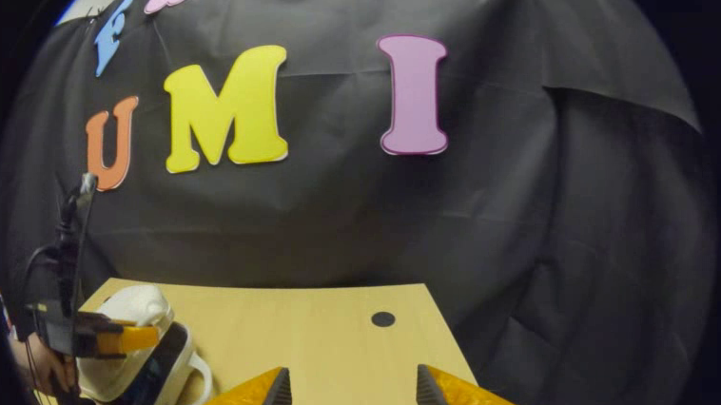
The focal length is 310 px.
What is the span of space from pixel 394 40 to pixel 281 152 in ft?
1.321

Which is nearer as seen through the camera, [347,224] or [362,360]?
[362,360]

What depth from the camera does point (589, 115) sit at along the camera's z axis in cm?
65.4

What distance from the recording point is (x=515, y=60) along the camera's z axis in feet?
2.270

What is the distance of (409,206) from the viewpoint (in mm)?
753

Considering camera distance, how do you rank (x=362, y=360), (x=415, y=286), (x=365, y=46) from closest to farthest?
(x=362, y=360), (x=365, y=46), (x=415, y=286)

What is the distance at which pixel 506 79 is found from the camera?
0.705 m

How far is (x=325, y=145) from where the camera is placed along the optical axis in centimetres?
69.4

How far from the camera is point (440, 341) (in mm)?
581

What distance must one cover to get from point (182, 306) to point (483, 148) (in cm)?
90.8

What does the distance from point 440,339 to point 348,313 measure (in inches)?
9.03

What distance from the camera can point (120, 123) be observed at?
2.146 feet

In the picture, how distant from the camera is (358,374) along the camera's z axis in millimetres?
489

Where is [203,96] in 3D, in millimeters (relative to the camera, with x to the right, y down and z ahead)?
(-369, -311, 651)

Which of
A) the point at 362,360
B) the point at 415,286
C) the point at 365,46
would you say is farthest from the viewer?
the point at 415,286

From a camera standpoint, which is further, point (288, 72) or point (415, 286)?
point (415, 286)

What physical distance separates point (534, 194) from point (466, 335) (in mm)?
544

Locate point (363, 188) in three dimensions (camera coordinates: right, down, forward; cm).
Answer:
(0.8, -3.8, 72.9)

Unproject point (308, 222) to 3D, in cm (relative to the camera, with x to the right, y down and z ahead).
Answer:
(-12.3, 5.3, 74.0)

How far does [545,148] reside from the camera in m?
0.753

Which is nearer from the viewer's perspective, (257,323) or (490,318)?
(257,323)

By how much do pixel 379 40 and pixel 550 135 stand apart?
52.8cm

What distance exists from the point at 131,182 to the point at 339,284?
26.69 inches
